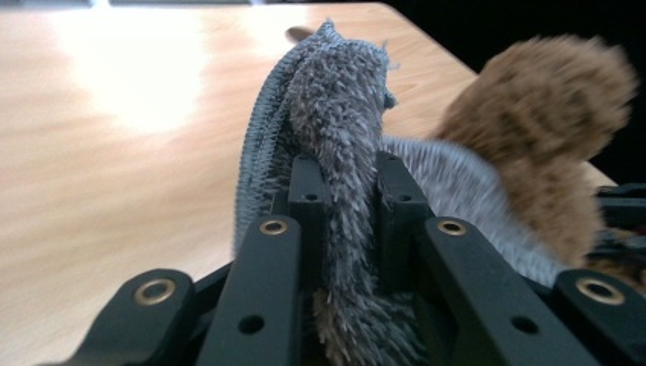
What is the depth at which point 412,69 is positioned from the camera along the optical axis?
482 millimetres

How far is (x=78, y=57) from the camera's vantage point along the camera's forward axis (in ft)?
0.988

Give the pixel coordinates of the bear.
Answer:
(549, 115)

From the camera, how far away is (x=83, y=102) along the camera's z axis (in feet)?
0.886

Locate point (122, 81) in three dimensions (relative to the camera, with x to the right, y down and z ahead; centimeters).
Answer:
(-18.2, -9.2, 29.8)

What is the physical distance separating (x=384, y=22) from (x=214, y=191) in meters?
0.464

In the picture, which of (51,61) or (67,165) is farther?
(51,61)

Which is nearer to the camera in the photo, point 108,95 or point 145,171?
point 145,171

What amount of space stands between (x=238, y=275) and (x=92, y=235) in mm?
195

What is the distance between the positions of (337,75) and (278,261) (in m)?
0.076

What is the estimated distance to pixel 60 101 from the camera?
264mm

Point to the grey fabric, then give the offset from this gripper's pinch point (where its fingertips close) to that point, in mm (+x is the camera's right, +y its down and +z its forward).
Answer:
[343, 115], offset (-3, -24, -4)

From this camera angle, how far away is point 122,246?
207 millimetres

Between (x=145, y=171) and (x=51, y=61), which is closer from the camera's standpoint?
(x=145, y=171)

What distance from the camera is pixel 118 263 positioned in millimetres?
200

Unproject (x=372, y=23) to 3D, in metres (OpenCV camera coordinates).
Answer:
(0.082, -0.266, 0.548)

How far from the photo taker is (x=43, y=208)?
0.208 m

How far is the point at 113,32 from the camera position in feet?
1.111

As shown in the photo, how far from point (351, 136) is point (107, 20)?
377 millimetres
